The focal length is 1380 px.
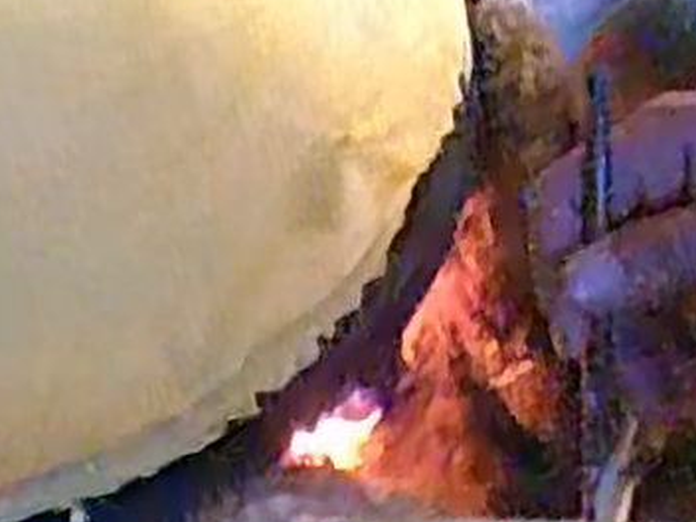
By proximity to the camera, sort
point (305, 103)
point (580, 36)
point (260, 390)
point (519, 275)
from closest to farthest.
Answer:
point (260, 390)
point (305, 103)
point (519, 275)
point (580, 36)

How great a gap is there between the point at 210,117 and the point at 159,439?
6.06 inches

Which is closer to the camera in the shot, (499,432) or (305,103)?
(305,103)

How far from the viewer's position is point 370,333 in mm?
590

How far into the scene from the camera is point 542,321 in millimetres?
692

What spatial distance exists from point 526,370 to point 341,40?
0.189m

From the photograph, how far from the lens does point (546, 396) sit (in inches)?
27.49

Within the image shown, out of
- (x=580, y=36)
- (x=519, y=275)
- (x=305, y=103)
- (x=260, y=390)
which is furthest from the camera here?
(x=580, y=36)

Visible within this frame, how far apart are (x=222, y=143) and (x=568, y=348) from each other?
0.680 feet

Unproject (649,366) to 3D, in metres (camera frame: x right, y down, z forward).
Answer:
(0.152, 0.053, 0.687)

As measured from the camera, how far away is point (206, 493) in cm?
54.1

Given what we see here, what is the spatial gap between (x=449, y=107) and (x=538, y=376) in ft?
0.474

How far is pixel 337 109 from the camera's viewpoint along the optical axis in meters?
0.634

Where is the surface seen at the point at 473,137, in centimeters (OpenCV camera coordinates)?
(6.1, -6.0, 66.8)

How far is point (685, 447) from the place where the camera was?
0.685m

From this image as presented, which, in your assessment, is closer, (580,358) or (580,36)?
(580,358)

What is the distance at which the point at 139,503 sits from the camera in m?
0.531

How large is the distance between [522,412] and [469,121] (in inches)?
5.94

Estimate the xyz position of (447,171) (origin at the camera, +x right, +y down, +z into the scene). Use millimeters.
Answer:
(48, -43, 658)

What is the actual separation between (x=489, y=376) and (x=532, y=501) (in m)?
0.069

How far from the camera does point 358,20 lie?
67.0 centimetres

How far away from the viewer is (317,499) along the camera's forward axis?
56.2cm

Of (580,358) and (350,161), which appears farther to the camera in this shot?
(580,358)
